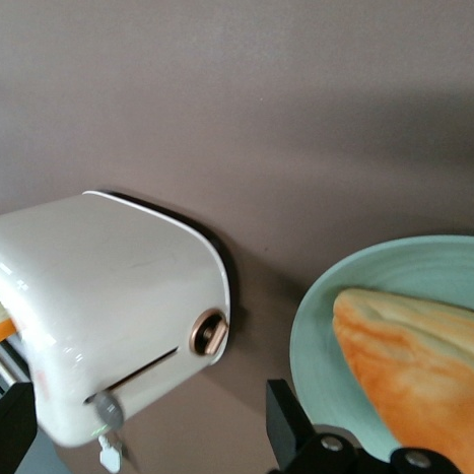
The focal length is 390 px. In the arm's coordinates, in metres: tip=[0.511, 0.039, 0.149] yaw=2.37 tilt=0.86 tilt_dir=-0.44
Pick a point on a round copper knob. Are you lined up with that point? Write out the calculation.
Round copper knob: at (208, 333)
Spot straight below the gripper: (324, 274)
Error right in the picture ≈ -0.072 m
Error up in the picture ≈ -0.066 m
Picture right, in the arm's axes = (cos(yaw), sin(yaw)) = (cos(2.37), sin(2.37)) = (-0.717, 0.697)
Picture up, in the arm's axes = (-sin(yaw), cos(yaw)) = (-0.697, -0.717)
Move = error right * picture right + error up * picture up = -0.072 * (-0.717, 0.697) + (-0.066) * (-0.697, -0.717) = (0.098, -0.003) m
New position = tip + move = (0.511, 0.039) + (0.098, -0.003) = (0.609, 0.036) m
Length of the move = sqrt(0.098^2 + (-0.003)^2) = 0.098 m
Lined up (within 0.02 m)? 0.098 >= 0.02, so no
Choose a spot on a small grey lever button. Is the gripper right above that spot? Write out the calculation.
Small grey lever button: at (107, 412)
Spot straight below the gripper: (324, 274)
Error right in the picture ≈ -0.059 m
Error up in the picture ≈ -0.067 m
Picture right, in the arm's axes = (cos(yaw), sin(yaw)) = (cos(2.37), sin(2.37)) = (-0.717, 0.697)
Picture up, in the arm's axes = (-sin(yaw), cos(yaw)) = (-0.697, -0.717)
Move = error right * picture right + error up * picture up = -0.059 * (-0.717, 0.697) + (-0.067) * (-0.697, -0.717) = (0.089, 0.007) m
New position = tip + move = (0.511, 0.039) + (0.089, 0.007) = (0.600, 0.046) m
Length of the move = sqrt(0.089^2 + 0.007^2) = 0.089 m
Lined up (within 0.02 m)? 0.089 >= 0.02, so no
